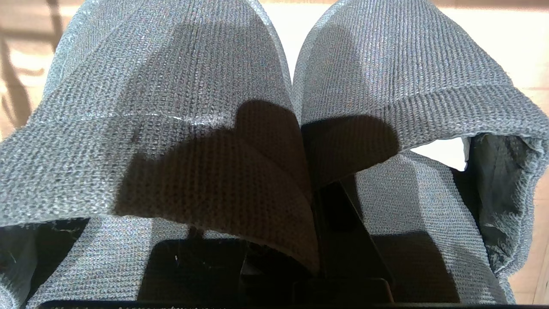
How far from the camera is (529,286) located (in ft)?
1.755

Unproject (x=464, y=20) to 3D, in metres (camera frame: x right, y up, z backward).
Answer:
(0.286, 0.202, -0.412)

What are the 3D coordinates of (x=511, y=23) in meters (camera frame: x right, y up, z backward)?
(0.360, 0.200, -0.417)

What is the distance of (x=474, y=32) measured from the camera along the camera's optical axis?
421mm

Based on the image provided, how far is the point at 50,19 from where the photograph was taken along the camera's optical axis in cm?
42.8

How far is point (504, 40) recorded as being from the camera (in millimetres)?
424

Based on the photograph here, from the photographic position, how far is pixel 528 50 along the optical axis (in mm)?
427

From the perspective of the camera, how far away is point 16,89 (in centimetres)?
45.8

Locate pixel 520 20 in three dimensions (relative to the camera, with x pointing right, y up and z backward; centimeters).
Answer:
(37.4, 20.4, -41.6)

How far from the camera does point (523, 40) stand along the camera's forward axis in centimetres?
42.3

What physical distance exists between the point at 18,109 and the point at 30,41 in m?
0.117

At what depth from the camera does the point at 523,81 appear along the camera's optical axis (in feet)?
1.440

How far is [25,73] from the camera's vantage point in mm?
450
